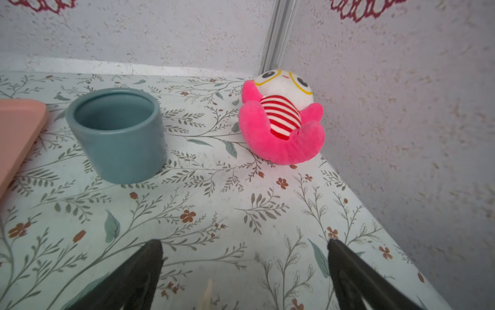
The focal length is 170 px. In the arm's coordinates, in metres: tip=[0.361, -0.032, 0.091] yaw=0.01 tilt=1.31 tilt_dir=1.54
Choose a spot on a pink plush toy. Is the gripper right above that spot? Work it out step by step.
Pink plush toy: at (281, 126)
Where the gripper would land: (229, 289)
Error right in the picture ≈ 0.053 m
Error up in the picture ≈ 0.153 m
Picture right, in the arm's axes = (cos(yaw), sin(yaw)) = (cos(0.01), sin(0.01)) = (1.000, 0.010)
Picture up, in the arm's axes = (-sin(yaw), cos(yaw)) = (-0.010, 1.000)
Move = error right · picture right + error up · picture up = 0.053 · (1.000, 0.010) + 0.153 · (-0.010, 1.000) = (0.051, 0.154) m
New position = tip + move = (0.361, -0.032) + (0.051, 0.154) = (0.412, 0.122) m
Distance to move = √(0.051² + 0.154²) = 0.162 m
Lined up (within 0.02 m)? 0.162 ≥ 0.02, so no
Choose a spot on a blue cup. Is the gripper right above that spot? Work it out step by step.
Blue cup: at (118, 139)
Where the gripper would land: (229, 289)
Error right in the picture ≈ -0.111 m
Error up in the picture ≈ 0.085 m
Picture right, in the arm's axes = (cos(yaw), sin(yaw)) = (cos(0.01), sin(0.01)) = (1.000, 0.010)
Picture up, in the arm's axes = (-sin(yaw), cos(yaw)) = (-0.010, 1.000)
Move = error right · picture right + error up · picture up = -0.111 · (1.000, 0.010) + 0.085 · (-0.010, 1.000) = (-0.112, 0.084) m
New position = tip + move = (0.361, -0.032) + (-0.112, 0.084) = (0.249, 0.052) m
Distance to move = √((-0.112)² + 0.084²) = 0.140 m
Lined up (within 0.02 m)? 0.140 ≥ 0.02, so no
